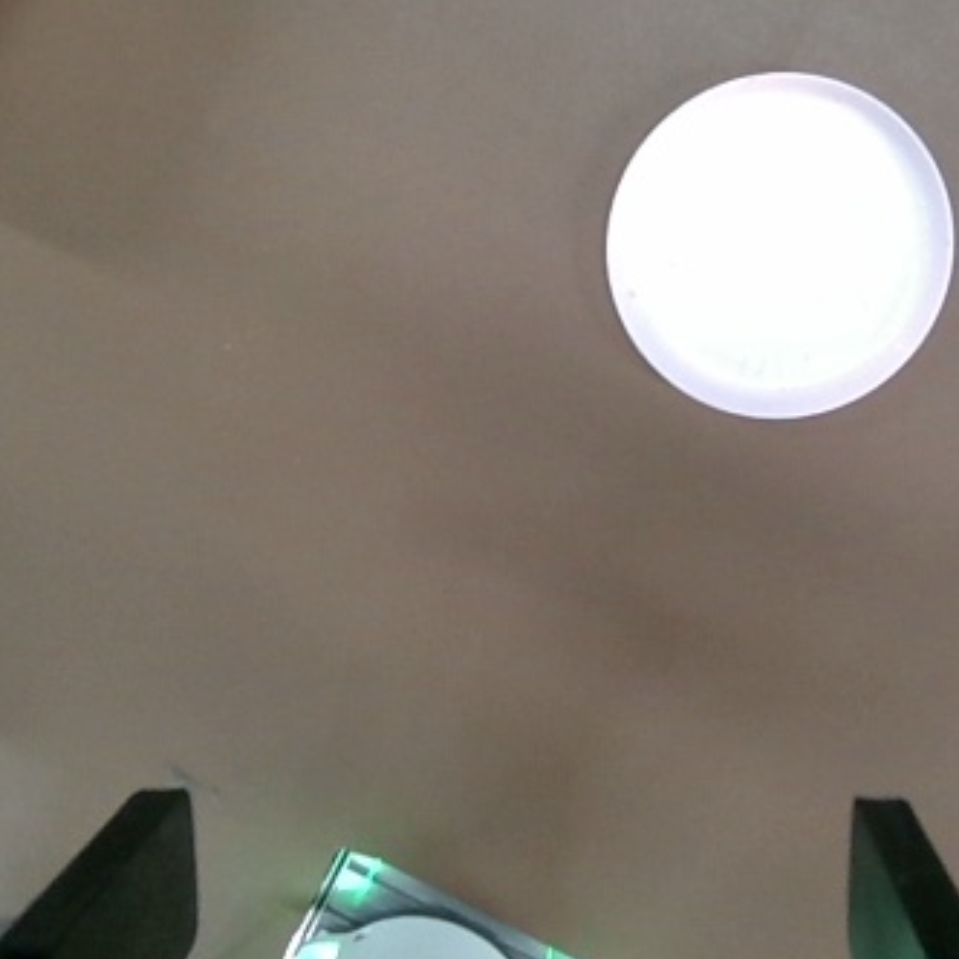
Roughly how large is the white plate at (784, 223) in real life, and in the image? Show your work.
Physical size ≈ 18.5 cm
Opposite edges: (779, 73), (779, 417)
Apparent size = 417 - 73 = 344 px
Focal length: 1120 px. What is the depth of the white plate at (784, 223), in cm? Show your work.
Depth = focal length * physical size / apparent size = 1120 * 18.5 / 344 = 60.2 cm
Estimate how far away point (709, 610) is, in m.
0.672
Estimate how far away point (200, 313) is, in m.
0.663
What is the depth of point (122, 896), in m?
0.127
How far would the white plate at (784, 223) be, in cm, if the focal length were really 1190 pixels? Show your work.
Depth = focal length * physical size / apparent size = 1190 * 18.5 / 344 = 64.0 cm
